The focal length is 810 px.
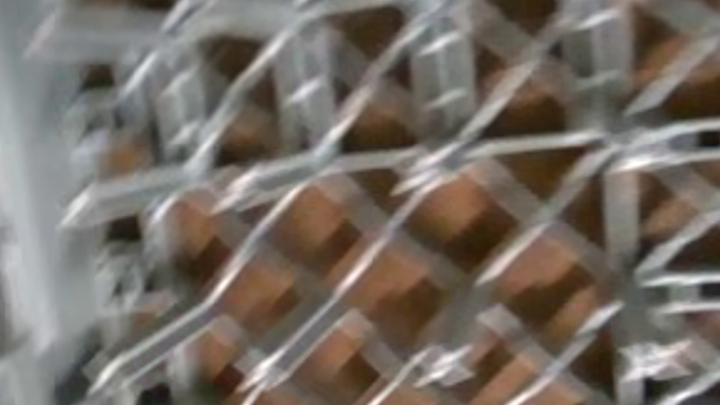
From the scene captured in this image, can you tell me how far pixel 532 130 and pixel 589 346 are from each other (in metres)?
0.081

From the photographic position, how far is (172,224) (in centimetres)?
32.5

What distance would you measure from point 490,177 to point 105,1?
6.45 inches

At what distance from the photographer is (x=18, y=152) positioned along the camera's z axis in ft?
0.937

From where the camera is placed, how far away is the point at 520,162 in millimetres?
291

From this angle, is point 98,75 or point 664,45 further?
point 98,75

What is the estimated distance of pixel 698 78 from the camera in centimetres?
27.1

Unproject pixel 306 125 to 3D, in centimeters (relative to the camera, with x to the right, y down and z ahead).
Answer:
(-2.0, -2.8, 30.1)

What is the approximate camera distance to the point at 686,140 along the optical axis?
0.274m

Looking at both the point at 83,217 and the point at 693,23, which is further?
the point at 83,217

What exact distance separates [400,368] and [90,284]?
130mm

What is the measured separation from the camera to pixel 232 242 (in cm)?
32.2

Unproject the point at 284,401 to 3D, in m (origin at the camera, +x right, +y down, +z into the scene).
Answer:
(-0.032, 0.083, 0.330)

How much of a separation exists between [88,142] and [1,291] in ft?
0.241

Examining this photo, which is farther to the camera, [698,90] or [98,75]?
[98,75]

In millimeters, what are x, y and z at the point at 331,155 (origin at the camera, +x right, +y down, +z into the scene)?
(-11, -17, 301)

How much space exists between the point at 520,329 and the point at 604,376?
1.33 inches

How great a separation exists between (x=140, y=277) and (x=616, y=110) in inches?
7.57

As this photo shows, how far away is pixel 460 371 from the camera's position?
0.311 meters

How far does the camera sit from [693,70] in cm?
27.2

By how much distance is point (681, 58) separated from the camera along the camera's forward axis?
0.890ft
